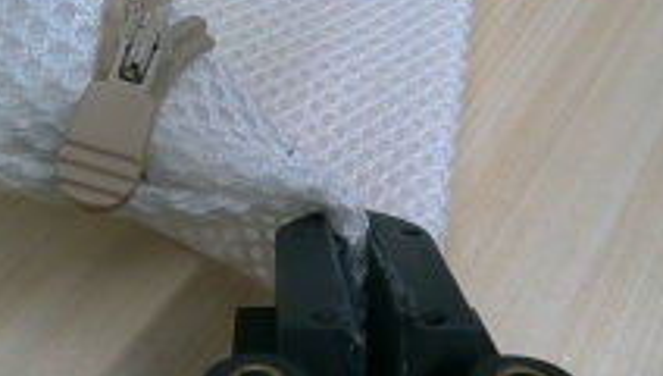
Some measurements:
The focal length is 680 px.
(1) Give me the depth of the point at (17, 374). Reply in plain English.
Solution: The range from the camera to the point at (17, 374) is 11.1 cm.
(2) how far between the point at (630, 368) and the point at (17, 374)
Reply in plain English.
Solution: Between the point at (630, 368) and the point at (17, 374), the distance is 11.5 cm.
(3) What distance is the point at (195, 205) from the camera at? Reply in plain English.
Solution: The point at (195, 205) lies at roughly 9.4 cm from the camera.
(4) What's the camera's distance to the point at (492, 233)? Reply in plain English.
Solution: The camera sees the point at (492, 233) at a depth of 14.3 cm.
